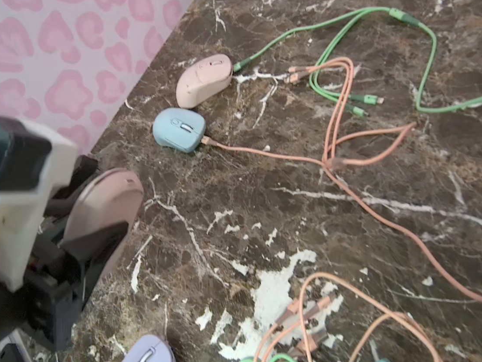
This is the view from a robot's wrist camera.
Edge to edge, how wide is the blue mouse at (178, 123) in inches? About 2.3 inches
